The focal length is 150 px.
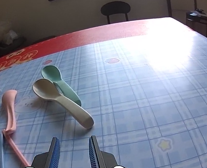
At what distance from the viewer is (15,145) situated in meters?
0.161

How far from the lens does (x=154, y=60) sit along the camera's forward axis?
0.946 feet

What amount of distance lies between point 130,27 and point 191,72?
12.64 inches

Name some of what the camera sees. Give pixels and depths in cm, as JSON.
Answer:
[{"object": "beige spoon", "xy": [61, 101], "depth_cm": 20.0}, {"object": "pink chopstick", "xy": [21, 156], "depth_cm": 14.5}]

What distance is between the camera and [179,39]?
0.371m

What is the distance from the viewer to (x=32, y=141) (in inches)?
6.72

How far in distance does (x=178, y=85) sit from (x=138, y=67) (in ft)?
0.285

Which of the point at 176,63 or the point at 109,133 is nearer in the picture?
the point at 109,133

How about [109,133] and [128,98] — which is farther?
[128,98]

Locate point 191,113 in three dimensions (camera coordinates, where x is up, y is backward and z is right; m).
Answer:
(-0.032, -0.169, 0.118)

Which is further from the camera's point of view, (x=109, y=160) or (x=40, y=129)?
(x=40, y=129)

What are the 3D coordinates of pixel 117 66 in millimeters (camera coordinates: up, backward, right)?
(34, -291, 29)

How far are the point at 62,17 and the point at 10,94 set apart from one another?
3.690 feet

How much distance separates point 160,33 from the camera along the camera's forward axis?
1.378 ft

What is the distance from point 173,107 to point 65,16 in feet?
4.080

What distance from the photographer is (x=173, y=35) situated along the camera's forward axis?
39.5cm

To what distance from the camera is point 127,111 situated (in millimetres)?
192

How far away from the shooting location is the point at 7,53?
976 mm
